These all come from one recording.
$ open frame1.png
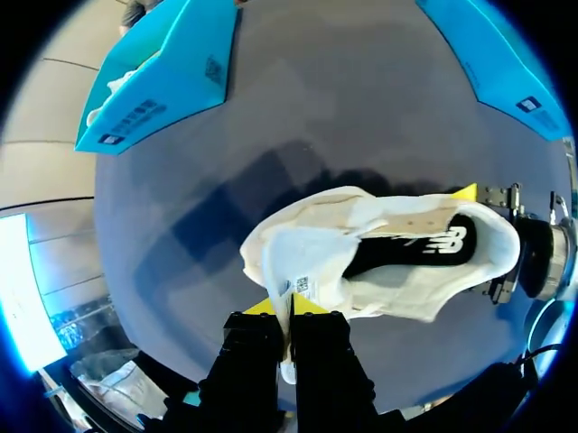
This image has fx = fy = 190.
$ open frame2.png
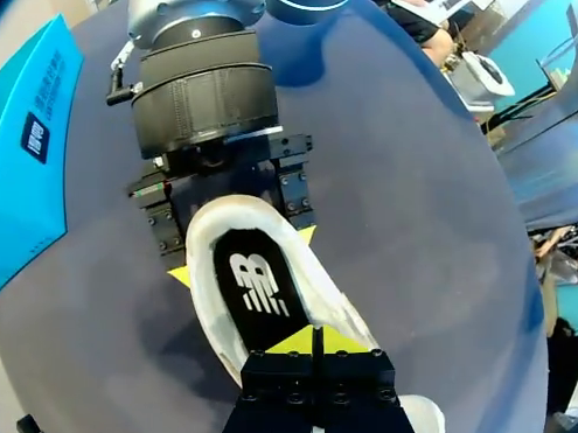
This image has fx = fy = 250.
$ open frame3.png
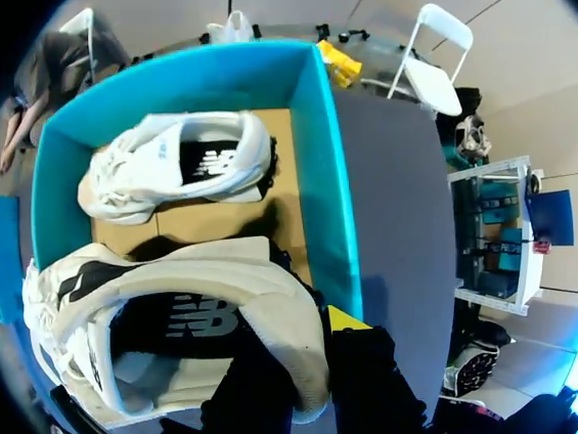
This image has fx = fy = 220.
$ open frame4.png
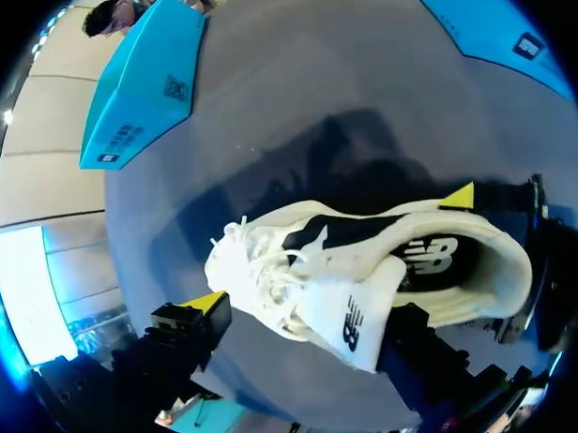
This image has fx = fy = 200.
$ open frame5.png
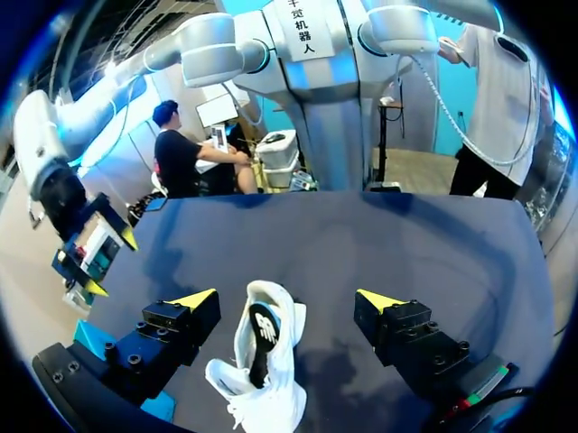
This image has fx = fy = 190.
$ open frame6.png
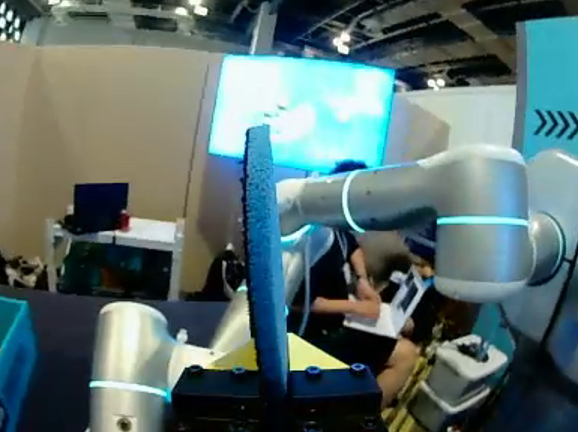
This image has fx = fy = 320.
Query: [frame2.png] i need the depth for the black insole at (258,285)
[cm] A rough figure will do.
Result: The distance from the camera to the black insole at (258,285) is 19 cm.
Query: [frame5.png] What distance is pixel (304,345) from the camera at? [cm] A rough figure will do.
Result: The depth of pixel (304,345) is 28 cm.
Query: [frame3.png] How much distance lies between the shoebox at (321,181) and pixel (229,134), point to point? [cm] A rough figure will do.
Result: A straight line from the shoebox at (321,181) to pixel (229,134) would be 12 cm long.
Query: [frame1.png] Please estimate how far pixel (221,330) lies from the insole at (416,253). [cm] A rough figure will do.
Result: The real-world distance between pixel (221,330) and the insole at (416,253) is approximately 32 cm.
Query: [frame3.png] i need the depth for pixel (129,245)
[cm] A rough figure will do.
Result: Pixel (129,245) has a depth from the camera of 26 cm.
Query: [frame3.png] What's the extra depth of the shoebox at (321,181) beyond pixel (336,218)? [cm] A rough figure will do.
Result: The extra depth of the shoebox at (321,181) over pixel (336,218) is 3 cm.
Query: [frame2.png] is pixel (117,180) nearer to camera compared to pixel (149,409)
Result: No.
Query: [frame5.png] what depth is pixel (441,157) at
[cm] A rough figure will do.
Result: Pixel (441,157) lies at roughly 172 cm from the camera.
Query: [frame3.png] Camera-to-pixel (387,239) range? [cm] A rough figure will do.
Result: The z-distance from the camera to pixel (387,239) is 32 cm.
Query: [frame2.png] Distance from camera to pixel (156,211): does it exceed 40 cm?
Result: No.
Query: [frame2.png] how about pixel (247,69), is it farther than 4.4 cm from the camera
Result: Yes.
